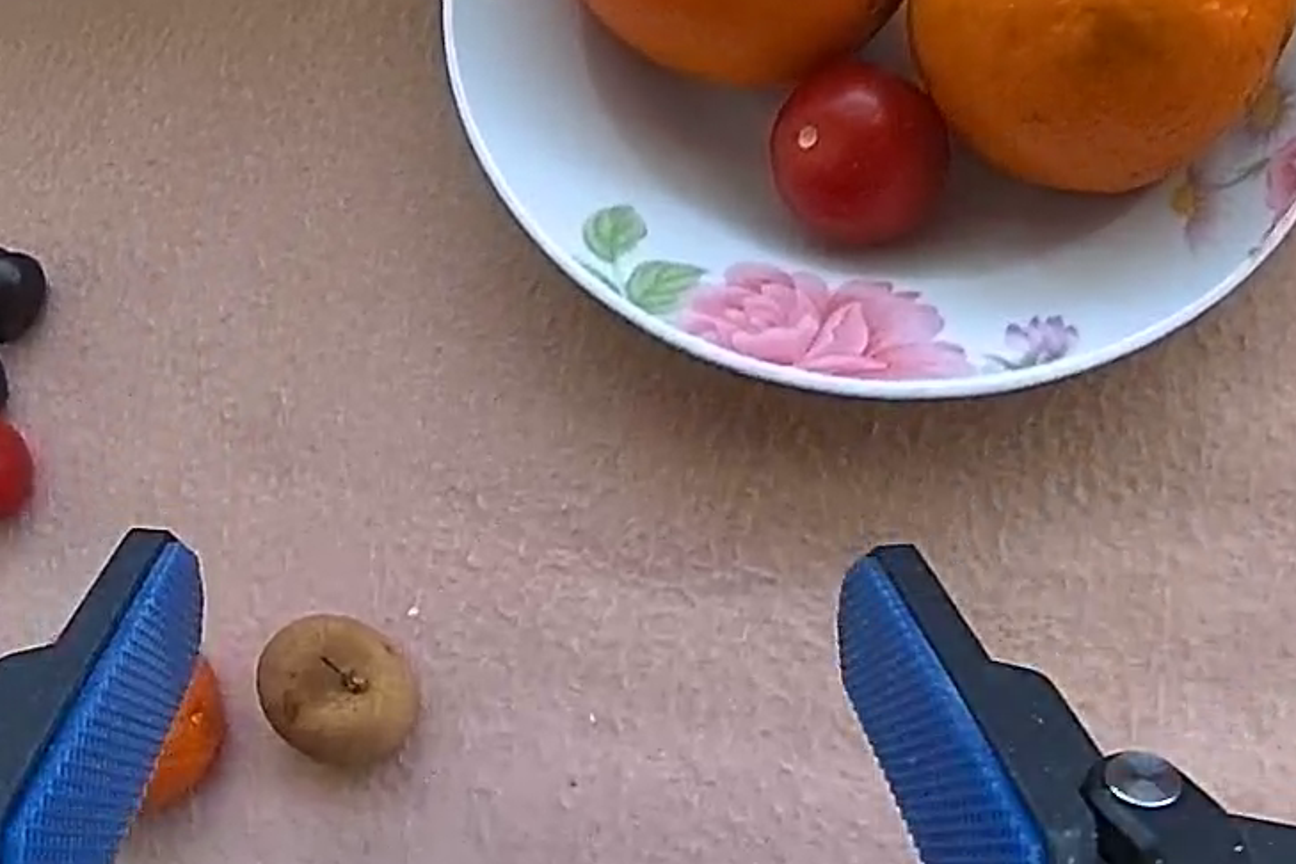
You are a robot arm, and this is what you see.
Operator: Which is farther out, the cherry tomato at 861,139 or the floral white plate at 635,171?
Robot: the floral white plate
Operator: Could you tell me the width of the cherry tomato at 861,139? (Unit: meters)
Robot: approx. 0.031m
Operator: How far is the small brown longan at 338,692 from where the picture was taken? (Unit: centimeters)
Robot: approx. 17.5cm
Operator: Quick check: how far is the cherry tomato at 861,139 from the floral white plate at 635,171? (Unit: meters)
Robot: approx. 0.044m
